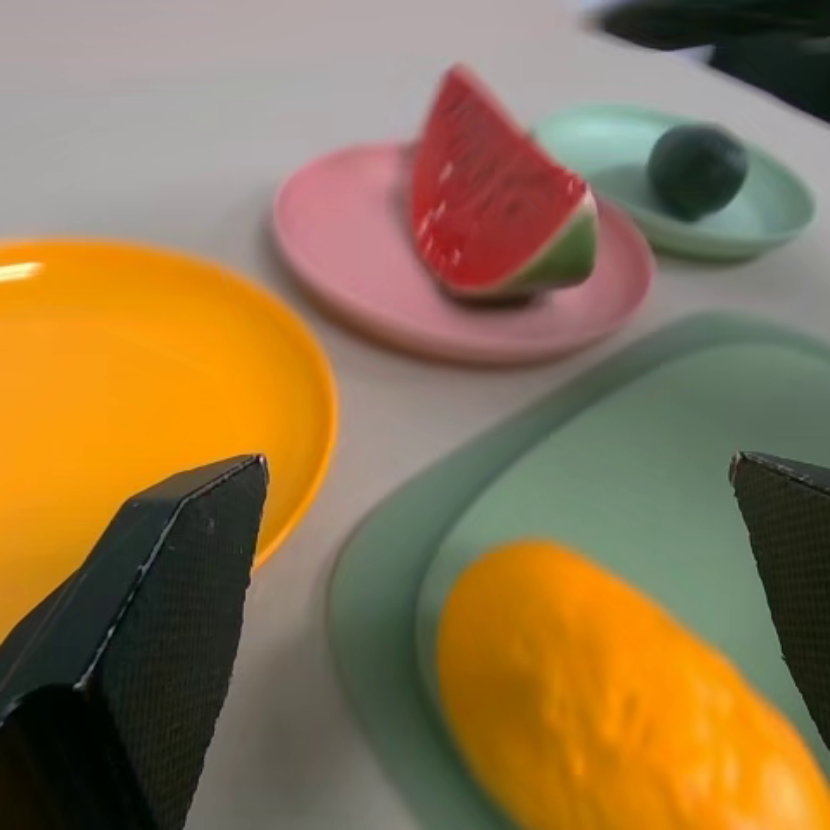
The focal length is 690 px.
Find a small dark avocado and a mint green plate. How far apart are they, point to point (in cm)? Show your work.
Small dark avocado: at (699, 163), depth ≈ 41.2 cm
Mint green plate: at (775, 217), depth ≈ 44.5 cm
Difference across the image ≈ 6.7 cm
Depth difference = 44.5 − 41.2 = 3.3 cm
Distance = √(difference across the image² + depth difference²) = √(6.7² + 3.3²) = 7.5 cm
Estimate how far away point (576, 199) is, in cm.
28.2
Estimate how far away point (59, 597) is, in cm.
6.4
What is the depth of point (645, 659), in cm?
14.6
